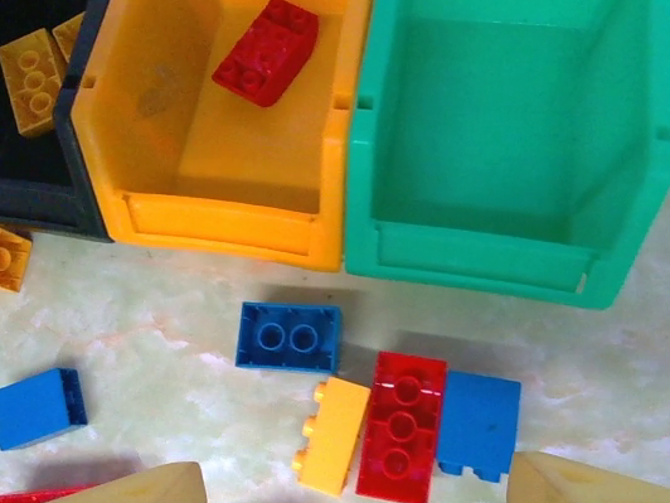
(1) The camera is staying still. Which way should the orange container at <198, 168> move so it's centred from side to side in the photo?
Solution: Right
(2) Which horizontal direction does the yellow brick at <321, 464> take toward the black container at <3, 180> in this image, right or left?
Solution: Left
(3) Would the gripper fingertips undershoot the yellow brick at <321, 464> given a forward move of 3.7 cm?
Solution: Yes
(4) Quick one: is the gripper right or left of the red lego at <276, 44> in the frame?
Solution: Right
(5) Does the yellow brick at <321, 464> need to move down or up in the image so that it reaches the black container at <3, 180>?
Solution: Up
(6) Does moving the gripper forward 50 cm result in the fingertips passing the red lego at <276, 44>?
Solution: Yes
